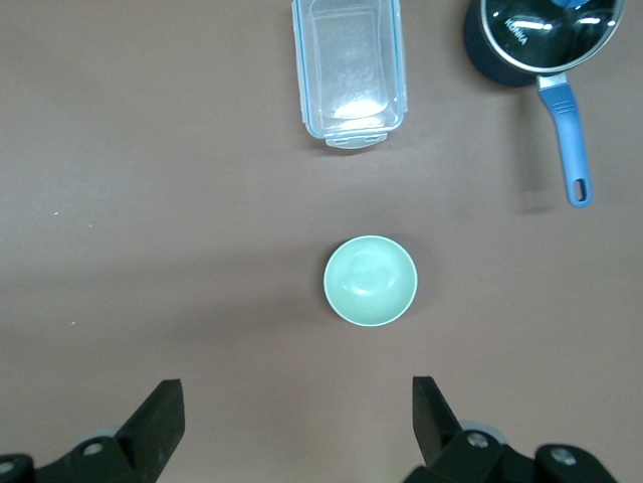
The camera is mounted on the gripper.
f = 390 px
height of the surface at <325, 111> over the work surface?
1.7 in
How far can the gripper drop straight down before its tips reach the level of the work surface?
17.6 in
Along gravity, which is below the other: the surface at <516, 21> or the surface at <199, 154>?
the surface at <199, 154>
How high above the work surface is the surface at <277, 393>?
0.0 in
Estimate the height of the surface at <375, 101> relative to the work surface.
1.9 in
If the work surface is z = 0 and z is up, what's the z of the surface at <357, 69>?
1.7 in
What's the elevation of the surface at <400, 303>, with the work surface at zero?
0.9 in
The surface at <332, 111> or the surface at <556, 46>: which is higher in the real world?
the surface at <556, 46>
